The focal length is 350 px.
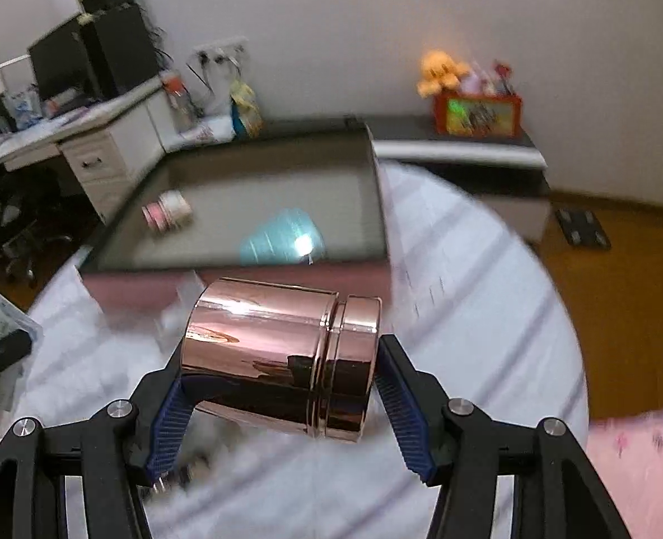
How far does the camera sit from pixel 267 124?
1.39m

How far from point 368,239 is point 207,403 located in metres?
0.25

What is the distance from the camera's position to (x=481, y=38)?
3.383ft

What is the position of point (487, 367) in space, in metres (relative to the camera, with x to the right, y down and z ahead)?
(0.112, 0.069, 0.221)

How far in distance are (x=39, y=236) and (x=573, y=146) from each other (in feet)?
9.52

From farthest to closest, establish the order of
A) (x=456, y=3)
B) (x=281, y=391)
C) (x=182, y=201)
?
1. (x=456, y=3)
2. (x=182, y=201)
3. (x=281, y=391)

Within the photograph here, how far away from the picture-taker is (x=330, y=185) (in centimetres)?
40.1

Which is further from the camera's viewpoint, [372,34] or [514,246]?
[372,34]

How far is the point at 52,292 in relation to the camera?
0.32 m

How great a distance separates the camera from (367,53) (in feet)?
3.81

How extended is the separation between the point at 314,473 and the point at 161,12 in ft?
5.49

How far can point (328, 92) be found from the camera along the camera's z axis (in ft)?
4.27

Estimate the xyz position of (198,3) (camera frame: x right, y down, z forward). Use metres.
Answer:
(-0.513, -1.107, 1.037)

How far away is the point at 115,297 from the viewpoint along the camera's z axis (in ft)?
0.92

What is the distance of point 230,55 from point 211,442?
4.839 feet

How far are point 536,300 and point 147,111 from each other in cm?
141.6

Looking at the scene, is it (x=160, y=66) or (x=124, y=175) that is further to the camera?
(x=160, y=66)

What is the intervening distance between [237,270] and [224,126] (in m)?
1.29

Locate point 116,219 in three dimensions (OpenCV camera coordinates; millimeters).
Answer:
(-234, -53, 323)

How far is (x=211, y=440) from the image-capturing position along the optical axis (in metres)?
0.20

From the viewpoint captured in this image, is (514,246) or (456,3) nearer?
(514,246)

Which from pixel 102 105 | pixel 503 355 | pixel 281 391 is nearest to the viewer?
pixel 281 391

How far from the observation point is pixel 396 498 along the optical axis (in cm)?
16.9
